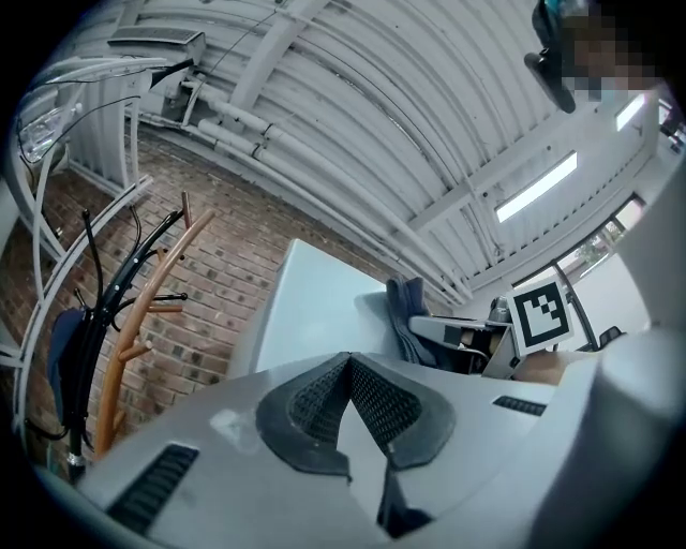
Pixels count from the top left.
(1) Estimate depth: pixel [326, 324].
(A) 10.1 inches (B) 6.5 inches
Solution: (B)
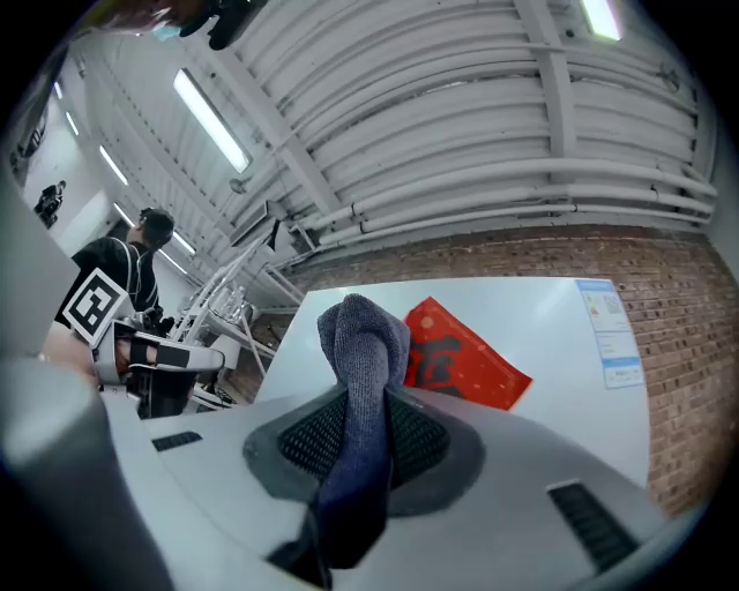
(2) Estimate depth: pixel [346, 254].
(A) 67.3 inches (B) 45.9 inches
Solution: (A)
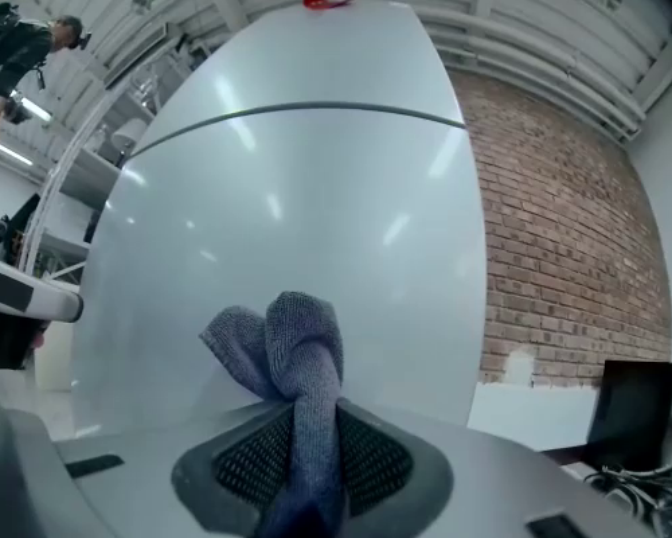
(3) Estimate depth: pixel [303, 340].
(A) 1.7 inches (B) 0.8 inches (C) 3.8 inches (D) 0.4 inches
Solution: (C)
